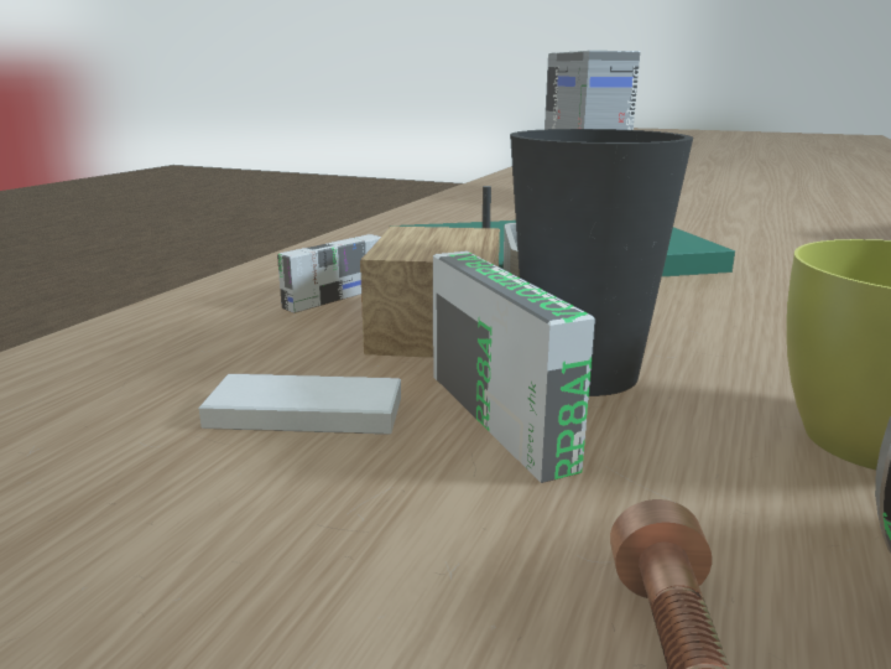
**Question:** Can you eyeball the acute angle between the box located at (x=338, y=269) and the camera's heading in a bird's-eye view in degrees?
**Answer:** 43

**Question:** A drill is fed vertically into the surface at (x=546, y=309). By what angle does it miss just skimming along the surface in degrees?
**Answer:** 90

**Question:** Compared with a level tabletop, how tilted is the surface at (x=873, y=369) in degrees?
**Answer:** 83

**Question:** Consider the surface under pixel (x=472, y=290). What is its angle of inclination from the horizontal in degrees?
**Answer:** 90

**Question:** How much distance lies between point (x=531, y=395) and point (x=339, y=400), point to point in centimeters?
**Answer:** 7.5

